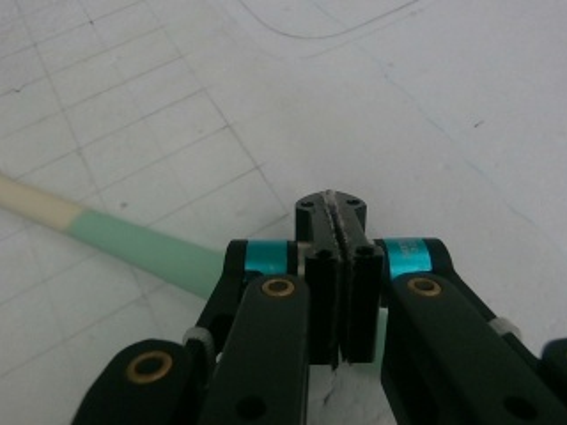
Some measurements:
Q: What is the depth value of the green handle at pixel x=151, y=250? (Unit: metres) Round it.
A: roughly 0.11 m
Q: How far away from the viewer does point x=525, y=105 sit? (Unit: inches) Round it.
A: roughly 5 in
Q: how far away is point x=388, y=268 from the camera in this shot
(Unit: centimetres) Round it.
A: roughly 8 cm
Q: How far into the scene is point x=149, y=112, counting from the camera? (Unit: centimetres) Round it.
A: roughly 14 cm
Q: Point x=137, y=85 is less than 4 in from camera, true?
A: no
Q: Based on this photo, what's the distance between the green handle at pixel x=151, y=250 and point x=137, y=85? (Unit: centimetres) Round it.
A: roughly 7 cm
